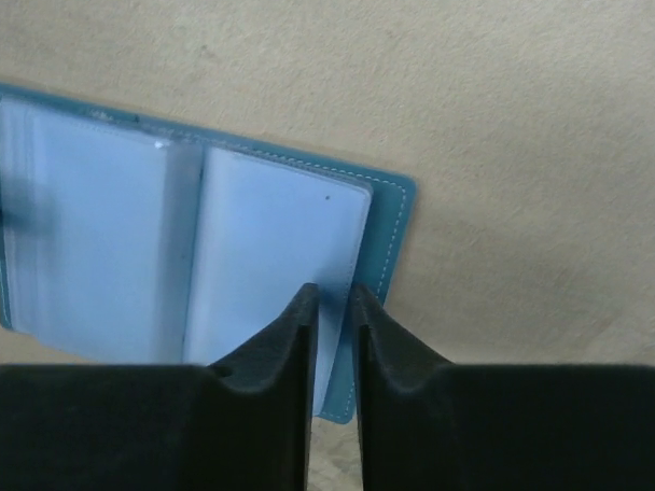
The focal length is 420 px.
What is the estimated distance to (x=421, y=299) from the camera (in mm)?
164

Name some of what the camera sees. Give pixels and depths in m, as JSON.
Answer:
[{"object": "bench", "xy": [503, 113], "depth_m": 0.139}, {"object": "open card holder", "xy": [255, 232], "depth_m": 0.154}]

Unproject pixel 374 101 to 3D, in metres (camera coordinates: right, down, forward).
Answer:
(0.016, -0.049, 0.143)

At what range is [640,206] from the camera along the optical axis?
14.3 cm

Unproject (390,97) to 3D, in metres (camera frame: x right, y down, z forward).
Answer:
(0.021, -0.050, 0.142)

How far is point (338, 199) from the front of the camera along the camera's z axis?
14.4cm

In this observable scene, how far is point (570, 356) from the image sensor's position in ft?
0.536

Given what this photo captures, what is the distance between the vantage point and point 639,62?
0.130 meters

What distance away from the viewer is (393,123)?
14.4 centimetres

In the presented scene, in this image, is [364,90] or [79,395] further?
[364,90]

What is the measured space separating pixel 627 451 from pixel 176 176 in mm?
146

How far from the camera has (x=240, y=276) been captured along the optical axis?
161 millimetres

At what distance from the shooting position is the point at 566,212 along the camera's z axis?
146mm

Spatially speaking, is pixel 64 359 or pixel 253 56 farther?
pixel 64 359

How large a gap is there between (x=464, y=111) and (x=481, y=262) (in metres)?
0.055

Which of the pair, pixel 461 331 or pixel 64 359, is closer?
pixel 461 331

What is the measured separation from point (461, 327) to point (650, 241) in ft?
0.240

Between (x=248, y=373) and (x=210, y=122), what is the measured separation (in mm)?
106
